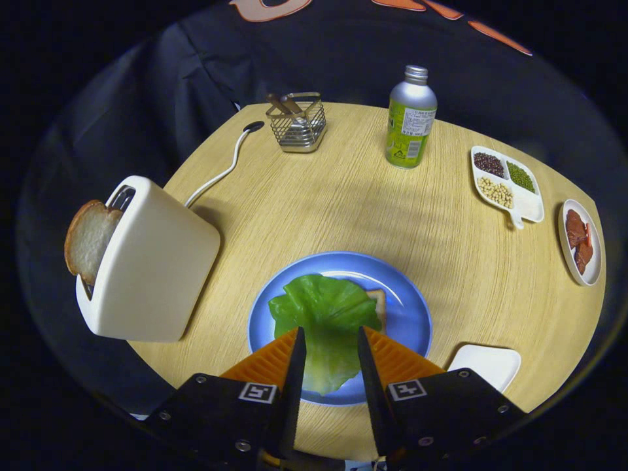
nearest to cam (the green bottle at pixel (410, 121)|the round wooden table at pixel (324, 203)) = green bottle
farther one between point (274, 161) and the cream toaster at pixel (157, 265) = point (274, 161)
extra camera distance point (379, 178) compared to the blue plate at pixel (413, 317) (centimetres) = 11.8
